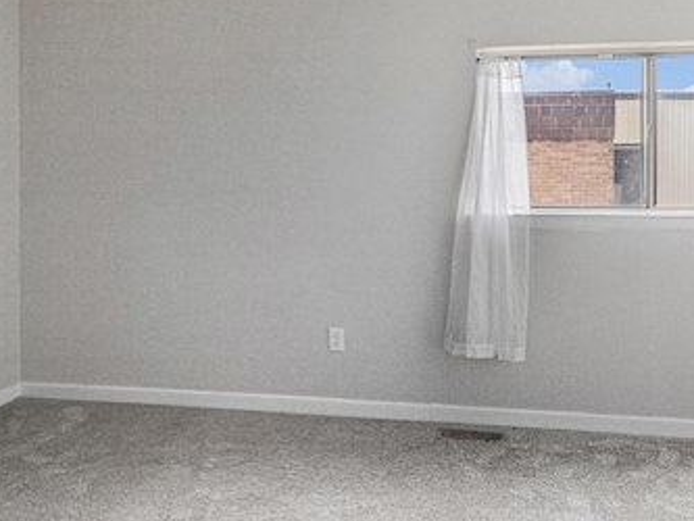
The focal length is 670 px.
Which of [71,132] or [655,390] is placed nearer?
[655,390]

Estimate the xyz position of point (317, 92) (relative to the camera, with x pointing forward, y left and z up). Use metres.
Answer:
(3.52, 0.15, 0.89)

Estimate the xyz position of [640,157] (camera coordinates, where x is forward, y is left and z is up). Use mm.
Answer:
(3224, -1475, 517)

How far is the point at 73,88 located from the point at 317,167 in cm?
148

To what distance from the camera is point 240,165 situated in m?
3.67

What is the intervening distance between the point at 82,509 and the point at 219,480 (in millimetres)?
511

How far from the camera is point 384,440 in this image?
3303 mm

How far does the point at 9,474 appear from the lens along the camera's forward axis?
3.06 m

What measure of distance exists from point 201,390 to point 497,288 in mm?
1727

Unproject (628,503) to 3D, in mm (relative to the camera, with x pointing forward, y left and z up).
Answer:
(2600, -1089, -929)

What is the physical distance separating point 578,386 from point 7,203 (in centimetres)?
324

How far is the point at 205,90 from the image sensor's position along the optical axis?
12.1ft

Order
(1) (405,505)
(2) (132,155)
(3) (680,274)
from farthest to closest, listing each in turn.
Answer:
(2) (132,155)
(3) (680,274)
(1) (405,505)

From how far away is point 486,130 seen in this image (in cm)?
324

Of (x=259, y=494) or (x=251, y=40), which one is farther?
(x=251, y=40)

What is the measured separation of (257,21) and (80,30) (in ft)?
3.40

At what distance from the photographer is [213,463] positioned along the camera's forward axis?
310 centimetres

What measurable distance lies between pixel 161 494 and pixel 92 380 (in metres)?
1.41

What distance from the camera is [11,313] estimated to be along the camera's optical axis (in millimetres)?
4026

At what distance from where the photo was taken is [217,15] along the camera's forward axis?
3628 millimetres

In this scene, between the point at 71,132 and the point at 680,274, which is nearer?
the point at 680,274

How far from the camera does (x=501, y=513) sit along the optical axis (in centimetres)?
257

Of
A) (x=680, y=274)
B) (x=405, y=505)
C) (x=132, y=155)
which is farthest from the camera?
(x=132, y=155)
